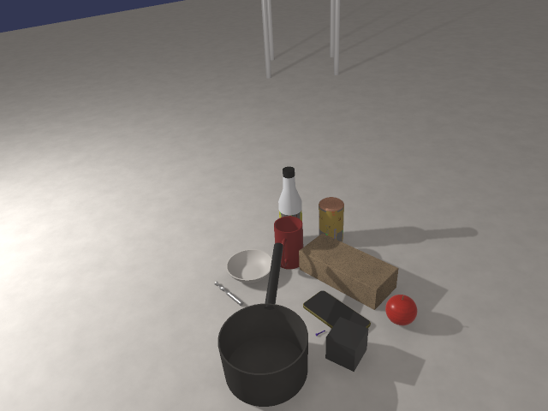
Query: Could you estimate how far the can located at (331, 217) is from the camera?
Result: It's 1150 millimetres away.
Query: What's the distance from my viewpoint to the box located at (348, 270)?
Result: Roughly 1030 millimetres.
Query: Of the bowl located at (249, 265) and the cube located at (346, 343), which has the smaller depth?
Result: The cube, it seems.
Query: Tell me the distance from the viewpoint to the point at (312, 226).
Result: Depth: 1289 millimetres.
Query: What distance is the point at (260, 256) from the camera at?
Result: I'd estimate 1159 millimetres.
